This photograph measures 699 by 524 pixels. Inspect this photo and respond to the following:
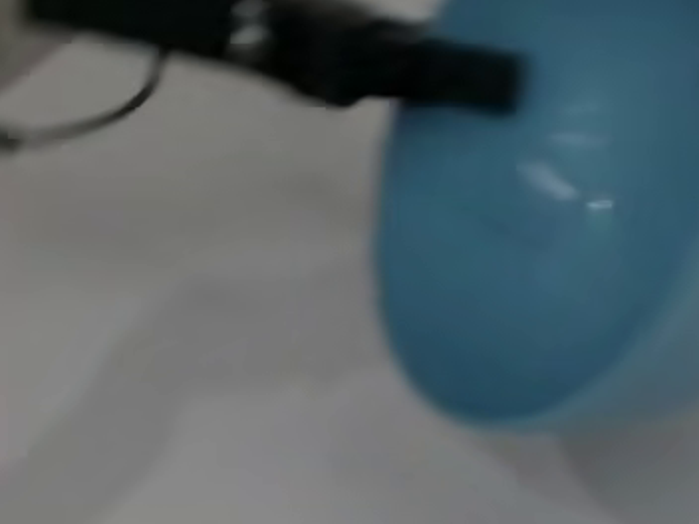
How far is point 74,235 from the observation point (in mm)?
600

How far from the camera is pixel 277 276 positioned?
1.668ft

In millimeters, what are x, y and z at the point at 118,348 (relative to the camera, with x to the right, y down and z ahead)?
(-97, 36, 515)

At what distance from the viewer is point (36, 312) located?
56.2 cm

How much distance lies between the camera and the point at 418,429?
1.360 feet

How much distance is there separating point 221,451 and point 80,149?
27.9 cm

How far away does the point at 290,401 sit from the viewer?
1.467 ft

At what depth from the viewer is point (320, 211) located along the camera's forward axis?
20.99 inches

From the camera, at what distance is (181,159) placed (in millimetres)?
615

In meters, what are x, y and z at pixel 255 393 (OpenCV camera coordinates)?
(-0.035, 0.050, 0.459)

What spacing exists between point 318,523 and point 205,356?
110mm

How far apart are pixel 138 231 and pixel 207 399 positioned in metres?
0.140

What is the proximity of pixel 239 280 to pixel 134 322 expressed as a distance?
50 mm

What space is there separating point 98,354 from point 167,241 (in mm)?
70

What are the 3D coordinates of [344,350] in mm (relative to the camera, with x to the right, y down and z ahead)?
(-2, 34, 459)

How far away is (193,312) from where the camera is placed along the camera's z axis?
1.687 feet

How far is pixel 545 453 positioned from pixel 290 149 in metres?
0.243

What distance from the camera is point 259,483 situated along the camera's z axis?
1.389 ft
